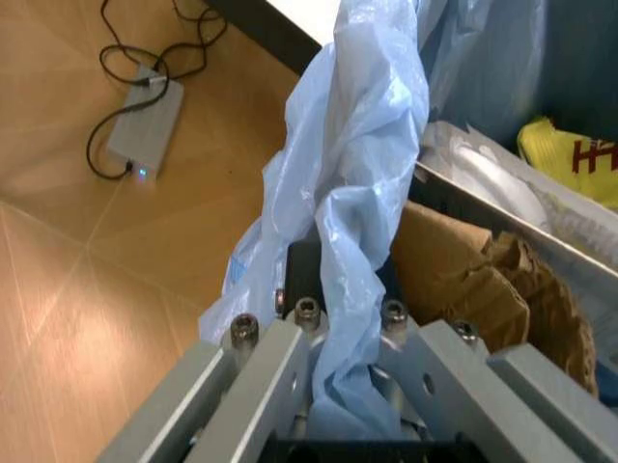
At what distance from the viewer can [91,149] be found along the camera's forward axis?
2.877ft

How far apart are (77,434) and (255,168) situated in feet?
2.361

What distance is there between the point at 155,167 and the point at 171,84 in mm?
234

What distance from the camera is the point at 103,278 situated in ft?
2.637

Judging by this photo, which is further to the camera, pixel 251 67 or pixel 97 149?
pixel 251 67

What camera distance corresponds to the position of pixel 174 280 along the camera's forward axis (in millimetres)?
874

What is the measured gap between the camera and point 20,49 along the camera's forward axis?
88.3cm

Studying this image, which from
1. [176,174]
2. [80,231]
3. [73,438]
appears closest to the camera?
[73,438]

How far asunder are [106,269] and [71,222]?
0.422 feet

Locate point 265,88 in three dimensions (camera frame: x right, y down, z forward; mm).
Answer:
(-164, -419, 1214)

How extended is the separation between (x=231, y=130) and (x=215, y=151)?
0.091 metres

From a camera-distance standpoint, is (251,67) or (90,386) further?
(251,67)

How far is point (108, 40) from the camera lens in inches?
39.25

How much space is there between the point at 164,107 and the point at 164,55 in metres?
0.190

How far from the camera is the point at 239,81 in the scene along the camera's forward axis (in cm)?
117.1

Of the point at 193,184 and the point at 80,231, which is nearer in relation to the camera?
the point at 80,231

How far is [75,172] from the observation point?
0.848m

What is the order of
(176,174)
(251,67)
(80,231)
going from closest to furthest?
(80,231), (176,174), (251,67)

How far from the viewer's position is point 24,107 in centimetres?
84.4

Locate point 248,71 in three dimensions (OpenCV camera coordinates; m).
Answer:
(-0.226, -0.462, 1.202)

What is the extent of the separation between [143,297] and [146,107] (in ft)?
1.415

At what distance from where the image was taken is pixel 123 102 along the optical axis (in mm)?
956

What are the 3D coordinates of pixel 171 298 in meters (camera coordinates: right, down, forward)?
(-0.372, 0.134, 0.856)
